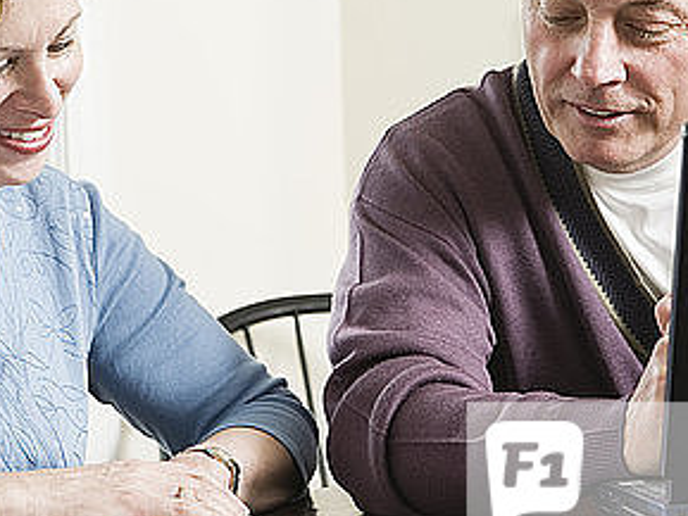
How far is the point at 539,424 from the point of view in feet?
4.89

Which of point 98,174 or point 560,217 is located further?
point 98,174

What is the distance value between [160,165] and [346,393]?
4.91 ft

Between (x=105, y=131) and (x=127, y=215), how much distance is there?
143mm

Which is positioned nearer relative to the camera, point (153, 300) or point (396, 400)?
point (396, 400)

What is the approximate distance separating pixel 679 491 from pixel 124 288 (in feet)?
2.59

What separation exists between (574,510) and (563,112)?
0.40m

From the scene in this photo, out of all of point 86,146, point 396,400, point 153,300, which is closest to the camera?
point 396,400

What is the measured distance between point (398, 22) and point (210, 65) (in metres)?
0.37

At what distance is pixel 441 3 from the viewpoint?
3.29m

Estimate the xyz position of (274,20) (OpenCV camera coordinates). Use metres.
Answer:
(-0.12, -0.42, 3.30)

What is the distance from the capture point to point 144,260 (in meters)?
1.90

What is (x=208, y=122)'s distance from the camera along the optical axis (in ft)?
10.4

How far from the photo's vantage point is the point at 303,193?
3.35m

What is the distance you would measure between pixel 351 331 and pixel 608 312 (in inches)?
9.6

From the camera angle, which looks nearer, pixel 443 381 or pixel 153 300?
pixel 443 381

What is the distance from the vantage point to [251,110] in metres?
3.25

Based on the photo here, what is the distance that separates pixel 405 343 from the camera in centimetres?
164

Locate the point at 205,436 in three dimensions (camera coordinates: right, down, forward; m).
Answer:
(-0.13, 0.17, 1.83)

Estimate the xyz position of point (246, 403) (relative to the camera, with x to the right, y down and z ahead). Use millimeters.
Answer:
(-95, 141, 1837)

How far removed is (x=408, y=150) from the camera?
1822mm

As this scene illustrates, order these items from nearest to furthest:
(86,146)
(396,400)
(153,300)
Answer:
(396,400) → (153,300) → (86,146)

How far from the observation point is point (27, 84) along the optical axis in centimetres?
164
